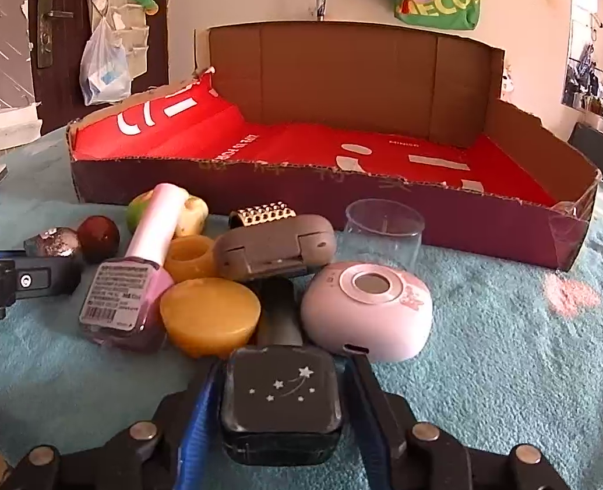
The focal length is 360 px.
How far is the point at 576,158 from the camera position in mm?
174

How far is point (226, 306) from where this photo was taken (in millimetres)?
125

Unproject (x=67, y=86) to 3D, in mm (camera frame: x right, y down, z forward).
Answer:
(-728, -525, 877)

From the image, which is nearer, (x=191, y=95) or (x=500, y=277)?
(x=500, y=277)

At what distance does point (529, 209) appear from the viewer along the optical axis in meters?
0.166

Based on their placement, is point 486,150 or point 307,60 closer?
point 486,150

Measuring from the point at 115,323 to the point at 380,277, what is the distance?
10.3cm

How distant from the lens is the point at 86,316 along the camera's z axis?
0.390 ft

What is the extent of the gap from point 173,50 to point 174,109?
135.1 cm

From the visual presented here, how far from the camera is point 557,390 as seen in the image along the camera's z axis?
11.1 centimetres

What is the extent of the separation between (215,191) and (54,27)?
1.074 m

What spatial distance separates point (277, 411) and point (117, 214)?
19.5cm

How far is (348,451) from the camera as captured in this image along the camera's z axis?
0.313ft

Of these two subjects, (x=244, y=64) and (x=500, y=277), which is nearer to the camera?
(x=500, y=277)

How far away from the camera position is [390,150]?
0.374 metres

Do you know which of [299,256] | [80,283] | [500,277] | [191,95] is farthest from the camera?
[191,95]

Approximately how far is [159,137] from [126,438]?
0.303 meters

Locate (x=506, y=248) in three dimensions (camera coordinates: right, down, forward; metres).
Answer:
(0.124, 0.000, 0.191)

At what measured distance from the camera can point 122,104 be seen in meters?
0.272

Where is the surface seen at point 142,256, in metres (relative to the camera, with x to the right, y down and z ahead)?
(-0.066, 0.004, 0.138)

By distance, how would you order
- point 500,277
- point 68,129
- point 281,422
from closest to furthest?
point 281,422, point 500,277, point 68,129

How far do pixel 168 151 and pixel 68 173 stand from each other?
4.79 inches

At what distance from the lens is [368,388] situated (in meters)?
0.090
